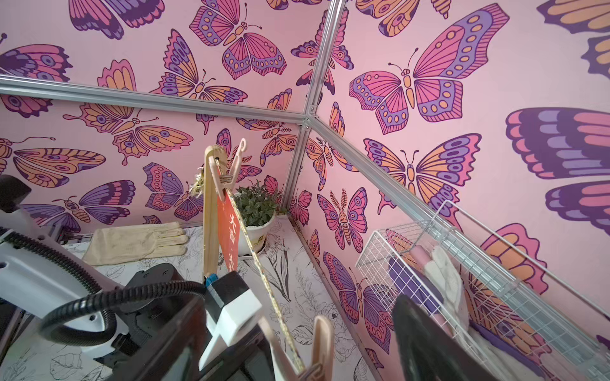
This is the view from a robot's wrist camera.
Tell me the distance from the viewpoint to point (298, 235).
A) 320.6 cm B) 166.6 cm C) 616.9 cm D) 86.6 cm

D)

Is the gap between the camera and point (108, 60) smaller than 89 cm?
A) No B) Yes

B)

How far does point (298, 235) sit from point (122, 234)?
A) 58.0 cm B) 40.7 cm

A)

